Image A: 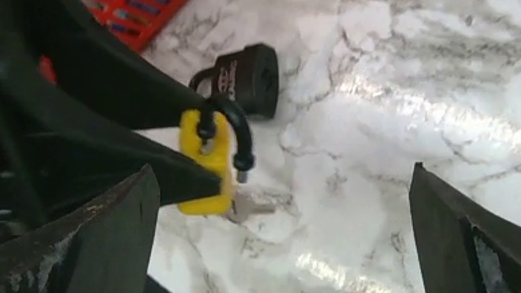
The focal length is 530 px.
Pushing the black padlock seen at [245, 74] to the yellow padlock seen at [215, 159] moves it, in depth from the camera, closer
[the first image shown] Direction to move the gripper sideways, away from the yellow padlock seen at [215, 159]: right.
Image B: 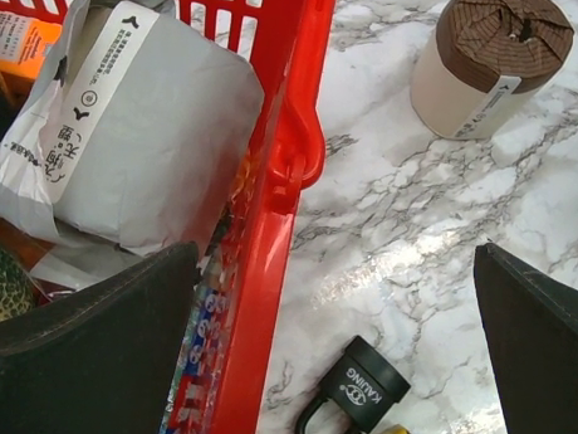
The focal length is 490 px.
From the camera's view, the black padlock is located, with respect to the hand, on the right.
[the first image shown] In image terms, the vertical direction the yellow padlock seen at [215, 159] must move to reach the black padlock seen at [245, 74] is up.
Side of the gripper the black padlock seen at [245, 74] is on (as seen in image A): left
